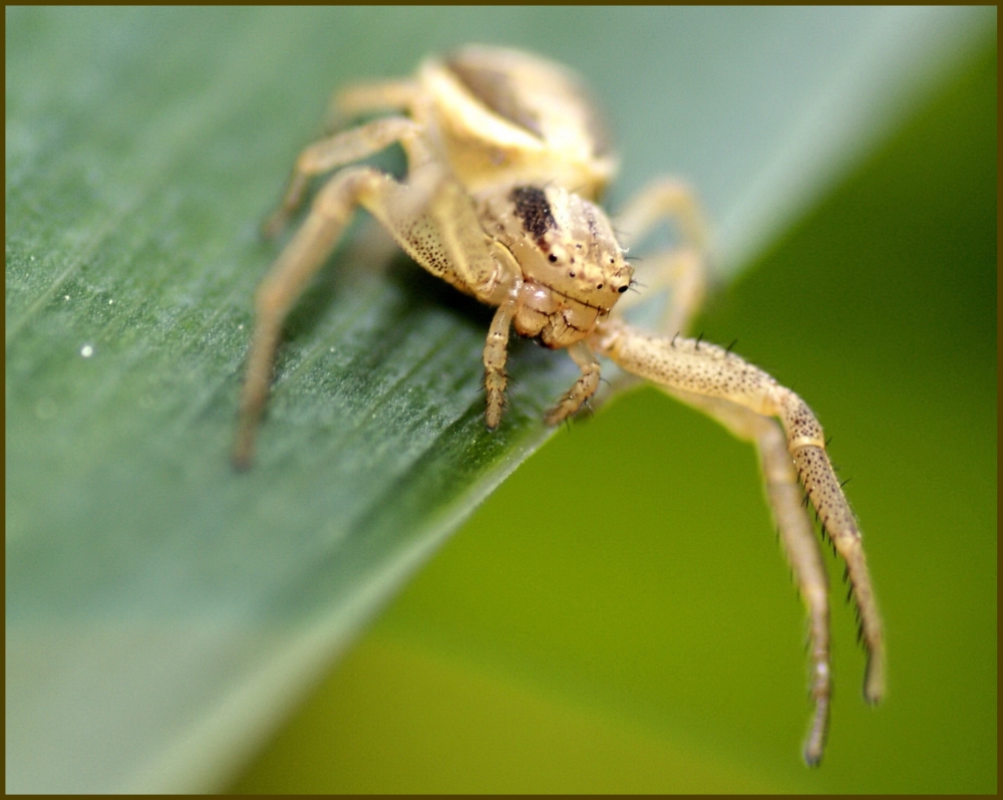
[INFO] the pale yellow spider @ (555, 282) depth (from camera): 2.2 cm
[INFO] pixel (29, 254) distance from lens: 2.0 cm
[INFO] the pale yellow spider @ (555, 282)–pixel (505, 542) distance: 0.5 cm
[INFO] sensor-to-pixel (800, 325) distance: 2.5 cm
